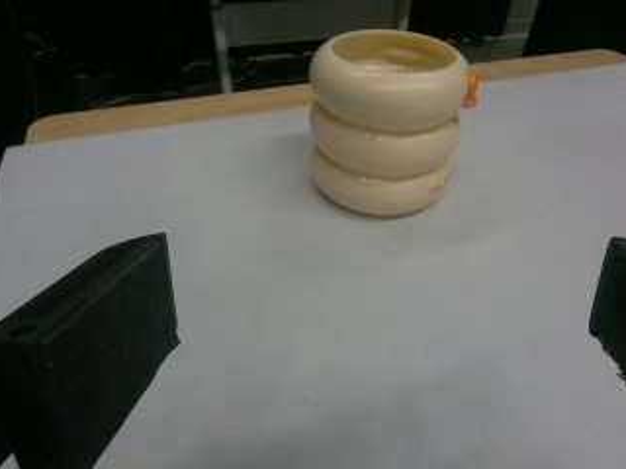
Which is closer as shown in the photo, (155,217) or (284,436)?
(284,436)

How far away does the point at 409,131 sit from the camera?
0.250 m

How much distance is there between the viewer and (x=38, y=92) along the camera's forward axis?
1.264 meters

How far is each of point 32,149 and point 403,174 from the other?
11.97 inches

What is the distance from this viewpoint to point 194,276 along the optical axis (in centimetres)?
25.8

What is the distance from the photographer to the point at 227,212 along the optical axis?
0.990 ft

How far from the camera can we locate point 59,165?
1.131 ft

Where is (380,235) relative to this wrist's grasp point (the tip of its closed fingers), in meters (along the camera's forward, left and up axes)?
(0.171, -0.028, 0.007)

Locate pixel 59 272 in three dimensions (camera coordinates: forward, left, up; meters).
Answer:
(0.260, 0.149, -0.023)

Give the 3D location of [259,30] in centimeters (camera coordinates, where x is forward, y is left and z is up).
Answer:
(167.7, 20.7, 80.0)

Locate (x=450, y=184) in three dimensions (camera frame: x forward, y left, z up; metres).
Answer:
(0.329, -0.109, 0.039)

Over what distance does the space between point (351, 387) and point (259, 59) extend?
7.164ft

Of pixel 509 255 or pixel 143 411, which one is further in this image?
pixel 509 255

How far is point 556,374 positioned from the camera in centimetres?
20.6

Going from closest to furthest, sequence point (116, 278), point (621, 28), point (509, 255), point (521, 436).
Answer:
point (116, 278)
point (521, 436)
point (509, 255)
point (621, 28)

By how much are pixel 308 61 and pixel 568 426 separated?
226.3 cm

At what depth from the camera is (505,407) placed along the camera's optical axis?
0.638ft

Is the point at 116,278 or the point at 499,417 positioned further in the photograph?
the point at 499,417

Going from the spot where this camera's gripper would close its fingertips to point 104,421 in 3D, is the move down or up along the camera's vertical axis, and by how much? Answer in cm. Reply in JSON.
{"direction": "down", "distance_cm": 2.2}

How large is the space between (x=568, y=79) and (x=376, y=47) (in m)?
0.333

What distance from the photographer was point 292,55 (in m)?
2.234

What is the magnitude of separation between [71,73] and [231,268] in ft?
5.997

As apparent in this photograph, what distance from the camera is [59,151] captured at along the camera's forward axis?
0.359m

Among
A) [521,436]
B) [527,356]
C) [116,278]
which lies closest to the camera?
[116,278]

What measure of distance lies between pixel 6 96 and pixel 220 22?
0.730m

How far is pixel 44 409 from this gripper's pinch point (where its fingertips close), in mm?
77

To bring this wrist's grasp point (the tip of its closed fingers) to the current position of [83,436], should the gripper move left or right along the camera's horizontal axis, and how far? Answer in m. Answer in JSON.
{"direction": "left", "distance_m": 0.052}
